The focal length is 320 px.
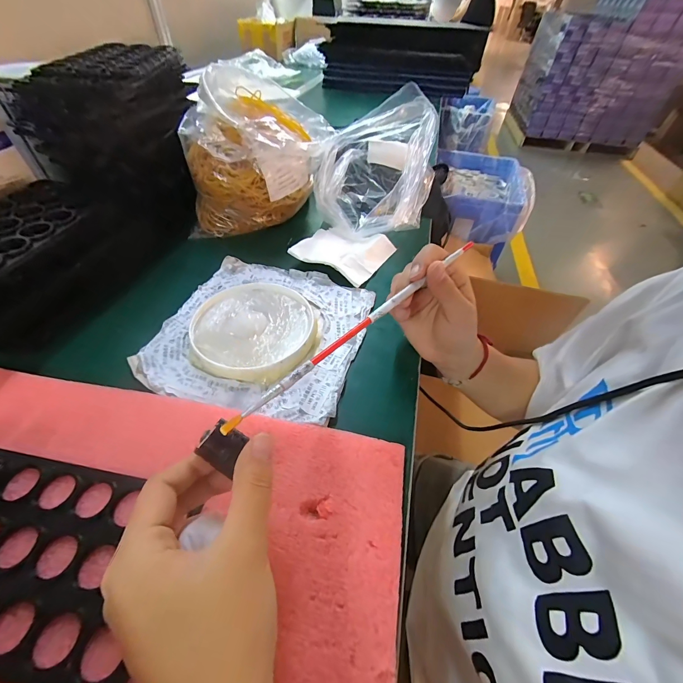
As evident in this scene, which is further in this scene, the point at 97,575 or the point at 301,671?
the point at 97,575

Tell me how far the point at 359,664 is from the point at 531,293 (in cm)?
80.7

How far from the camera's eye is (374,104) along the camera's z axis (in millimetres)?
1109

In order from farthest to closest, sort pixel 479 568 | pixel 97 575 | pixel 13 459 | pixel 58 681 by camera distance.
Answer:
pixel 479 568 > pixel 13 459 > pixel 97 575 > pixel 58 681

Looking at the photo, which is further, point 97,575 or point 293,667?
point 97,575

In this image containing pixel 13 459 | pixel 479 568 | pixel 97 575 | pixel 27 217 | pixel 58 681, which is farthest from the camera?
pixel 27 217

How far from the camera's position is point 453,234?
1295mm

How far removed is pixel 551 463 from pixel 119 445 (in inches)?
12.51

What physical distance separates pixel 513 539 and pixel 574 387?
5.36 inches

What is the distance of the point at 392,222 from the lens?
17.04 inches

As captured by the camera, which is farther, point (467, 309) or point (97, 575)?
point (467, 309)

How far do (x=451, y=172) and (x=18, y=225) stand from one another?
165.6 cm

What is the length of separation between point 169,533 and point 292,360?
165 millimetres

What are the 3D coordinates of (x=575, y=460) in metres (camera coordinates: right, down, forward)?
(0.160, 0.081, 0.216)

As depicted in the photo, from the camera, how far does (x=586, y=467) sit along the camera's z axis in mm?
208

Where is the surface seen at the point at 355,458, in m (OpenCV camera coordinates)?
(0.011, 0.089, 0.238)

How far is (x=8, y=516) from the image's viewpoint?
7.97 inches

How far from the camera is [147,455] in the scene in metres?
0.233

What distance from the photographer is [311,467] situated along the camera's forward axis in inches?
9.14

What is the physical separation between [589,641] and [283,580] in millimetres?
175

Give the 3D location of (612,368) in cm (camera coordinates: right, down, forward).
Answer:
(20.7, 2.0, 24.1)

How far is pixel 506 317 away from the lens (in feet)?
2.697

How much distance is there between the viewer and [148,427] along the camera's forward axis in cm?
24.8
